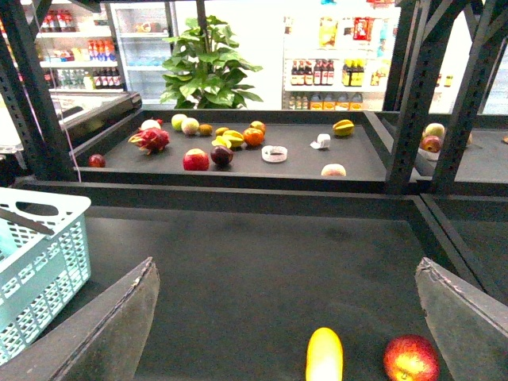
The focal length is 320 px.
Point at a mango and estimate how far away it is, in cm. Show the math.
Location: (325, 355)
Endpoints: (306, 354), (343, 354)
Apparent size = 343 - 306 = 37 px
Physical size ≈ 5.6 cm
Depth = focal length * physical size / apparent size = 320 * 5.6 / 37 = 48.4 cm
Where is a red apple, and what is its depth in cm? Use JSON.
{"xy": [410, 359], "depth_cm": 46.7}
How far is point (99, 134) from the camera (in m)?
1.270
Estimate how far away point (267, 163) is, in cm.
118.9
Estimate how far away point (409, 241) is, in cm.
79.0
